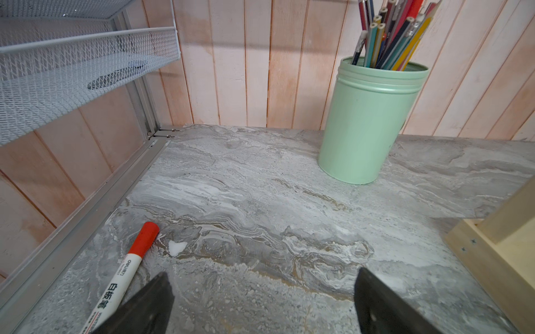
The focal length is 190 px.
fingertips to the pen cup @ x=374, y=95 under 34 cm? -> Yes.
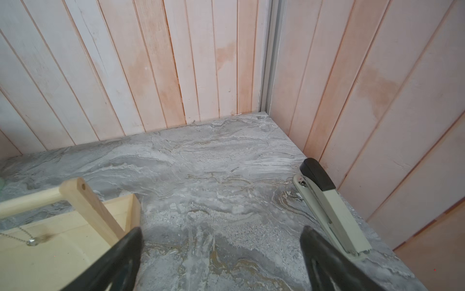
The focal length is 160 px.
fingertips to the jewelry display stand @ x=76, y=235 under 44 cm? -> Yes.
